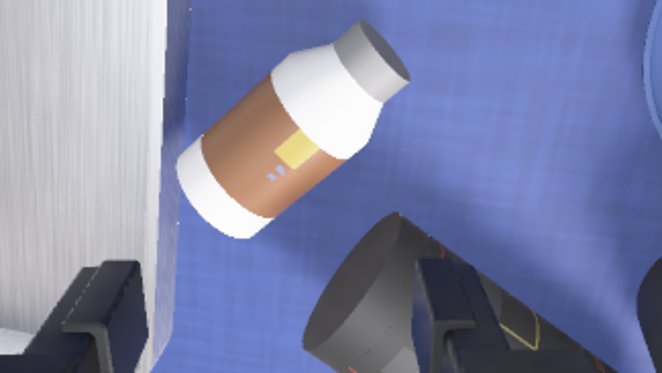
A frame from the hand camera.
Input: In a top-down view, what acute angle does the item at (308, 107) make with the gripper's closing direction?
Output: 42°
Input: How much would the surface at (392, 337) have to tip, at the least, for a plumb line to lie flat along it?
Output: 76°
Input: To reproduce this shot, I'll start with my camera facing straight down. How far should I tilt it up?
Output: 24°
